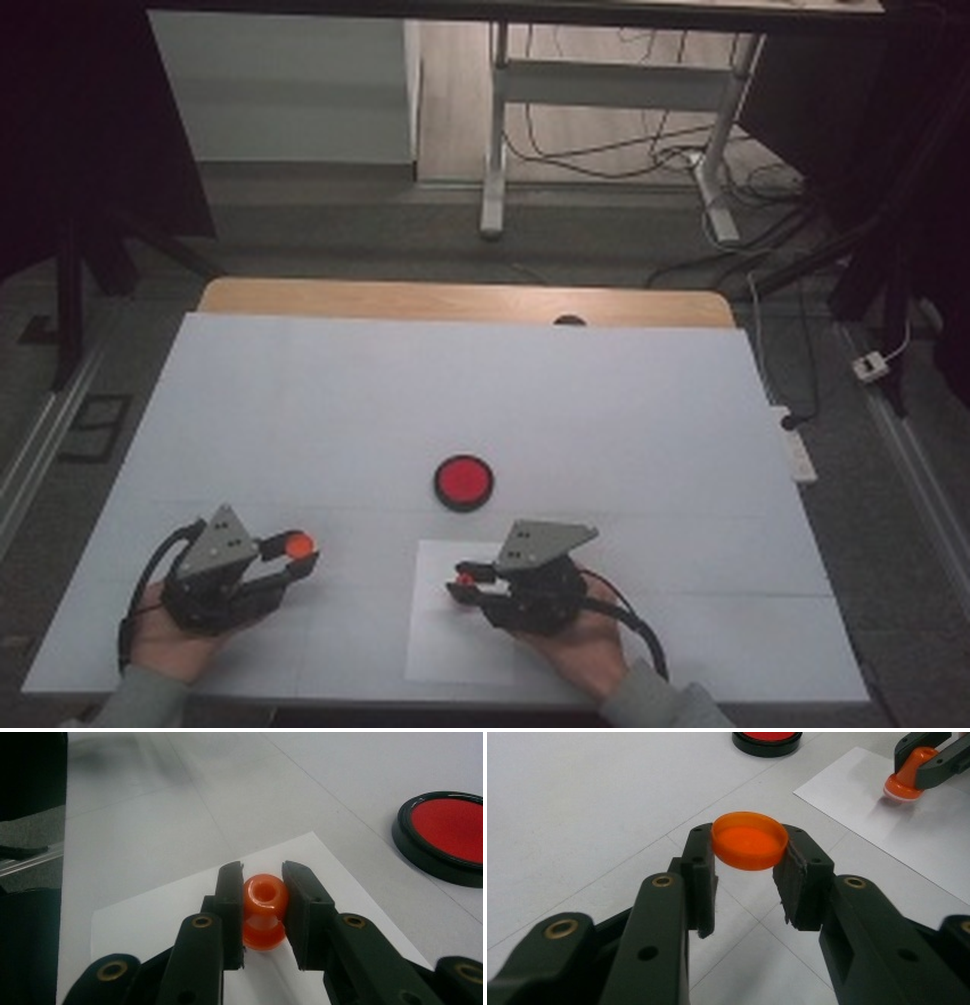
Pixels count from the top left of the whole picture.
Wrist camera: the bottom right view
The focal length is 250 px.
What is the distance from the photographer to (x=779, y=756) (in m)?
0.23

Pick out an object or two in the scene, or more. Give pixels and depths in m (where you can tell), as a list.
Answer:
- sheet (886,812): 0.196 m
- shallow orange cap (749,839)
- stamp (907,779): 0.176 m

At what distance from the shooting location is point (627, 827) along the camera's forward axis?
18.5 cm

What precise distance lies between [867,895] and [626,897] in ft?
0.44

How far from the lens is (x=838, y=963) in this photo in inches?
2.84

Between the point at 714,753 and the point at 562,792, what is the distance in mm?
137

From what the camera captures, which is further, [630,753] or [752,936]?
[630,753]

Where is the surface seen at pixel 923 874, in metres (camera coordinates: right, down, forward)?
(0.131, 0.004, 0.164)

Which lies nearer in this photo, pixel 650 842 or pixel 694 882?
pixel 694 882

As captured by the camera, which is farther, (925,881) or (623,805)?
(623,805)

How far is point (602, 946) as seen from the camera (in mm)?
66

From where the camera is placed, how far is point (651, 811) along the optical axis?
0.19 metres

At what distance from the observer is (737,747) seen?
0.24 metres

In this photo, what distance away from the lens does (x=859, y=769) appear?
225mm

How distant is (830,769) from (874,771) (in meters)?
0.04

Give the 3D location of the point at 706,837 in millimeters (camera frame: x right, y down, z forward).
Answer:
(-9, -12, 95)

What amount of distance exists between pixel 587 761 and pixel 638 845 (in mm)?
117

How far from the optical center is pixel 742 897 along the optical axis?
155 millimetres
